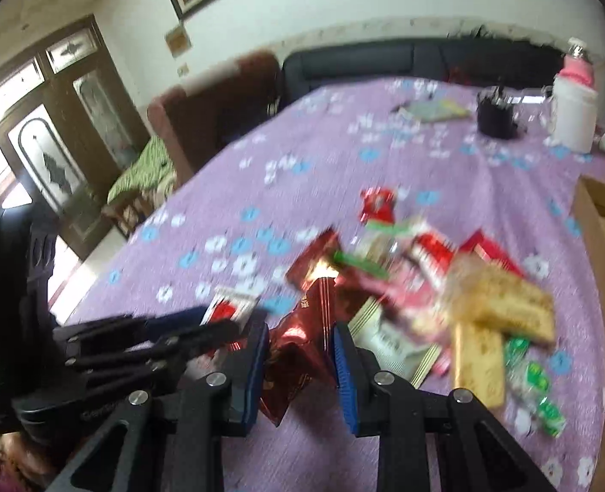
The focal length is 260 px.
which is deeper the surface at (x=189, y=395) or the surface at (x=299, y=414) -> The surface at (x=299, y=414)
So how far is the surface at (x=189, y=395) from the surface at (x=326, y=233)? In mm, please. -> ~143 millimeters
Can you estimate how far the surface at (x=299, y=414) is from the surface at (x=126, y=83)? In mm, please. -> ~3677 millimeters
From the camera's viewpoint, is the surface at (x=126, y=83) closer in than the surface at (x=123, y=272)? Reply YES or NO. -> NO
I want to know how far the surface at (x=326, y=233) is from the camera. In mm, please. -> ~188 millimeters
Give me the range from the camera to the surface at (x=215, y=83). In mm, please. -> ~1200 millimeters
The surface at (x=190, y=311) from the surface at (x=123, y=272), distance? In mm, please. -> ~173 millimeters
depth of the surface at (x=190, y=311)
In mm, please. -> ~180 millimeters
